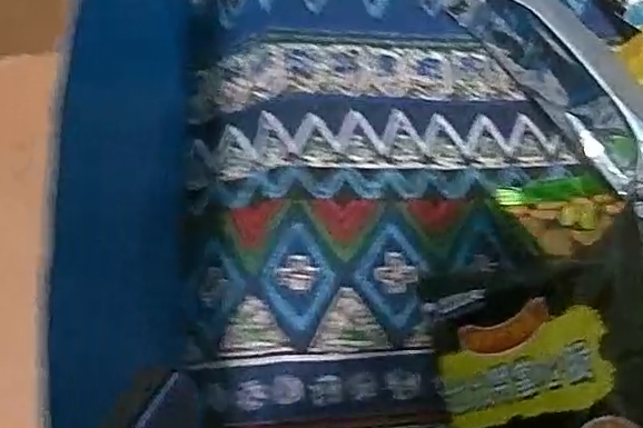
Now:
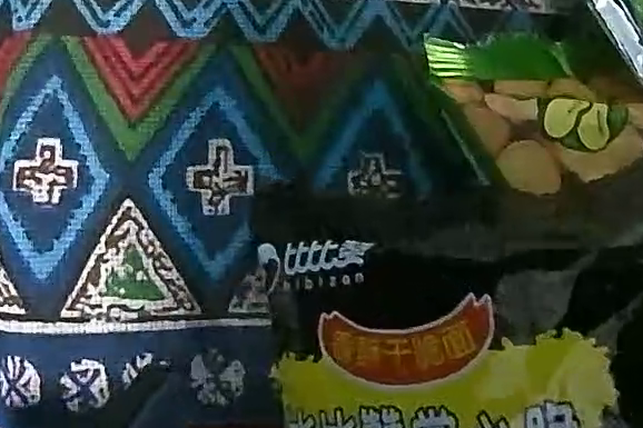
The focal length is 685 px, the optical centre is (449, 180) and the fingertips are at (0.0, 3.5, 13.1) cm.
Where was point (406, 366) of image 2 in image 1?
[507, 340]
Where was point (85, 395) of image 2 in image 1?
[326, 395]
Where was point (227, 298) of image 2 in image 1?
[406, 338]
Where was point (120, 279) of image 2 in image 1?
[344, 330]
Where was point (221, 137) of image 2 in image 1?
[396, 251]
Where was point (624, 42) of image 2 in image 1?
[608, 173]
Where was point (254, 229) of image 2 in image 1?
[419, 298]
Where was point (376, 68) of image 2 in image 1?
[477, 208]
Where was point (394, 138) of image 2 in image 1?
[490, 244]
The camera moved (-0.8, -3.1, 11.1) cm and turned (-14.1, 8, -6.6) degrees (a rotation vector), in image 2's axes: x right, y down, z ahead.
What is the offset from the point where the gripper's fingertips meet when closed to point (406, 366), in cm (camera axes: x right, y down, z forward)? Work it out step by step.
In image 1: (507, 340)
Lens distortion: small
Without the rotation = (507, 340) rotated by (14.1, -8, 6.6) degrees = (402, 169)
Shift in y = 169 - 366 = -197 px
Pixels from centre = 169 - 180 = -11 px
Depth = (focal length * move down - pixels from centre * move ahead) / shift = (685 * (-3.1) - (-11) * 11.1) / (-197) = (-2123.5 - (-122.1)) / (-197) = -2001.4 / (-197) = 10.2 cm
Right of the camera = (x - centre x) * depth / focal length = (406 - 449) * 10.2 / 685 = -0.6 cm
Down from the camera = (y - centre y) * depth / focal length = (366 - 180) * 10.2 / 685 = 2.8 cm
Offset = (right, down, depth) - fingertips = (-0.6, 2.8, 10.2) - (0.0, 3.5, 13.1) = (-0.6, -0.7, -2.9) cm
Would the fingertips close on that exact spot? maybe
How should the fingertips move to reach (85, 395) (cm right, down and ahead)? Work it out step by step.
In image 1: (326, 395)
Lens distortion: too large to triangulate
Depth by eye ≈ 11.6 cm
Right of the camera ≈ -7.2 cm
Down from the camera ≈ 4.2 cm
Offset = (right, down, depth) - fingertips = (-7.2, 4.2, 11.6) - (0.0, 3.5, 13.1) = (-7.2, 0.7, -1.5) cm
Would the fingertips close on that exact spot? no
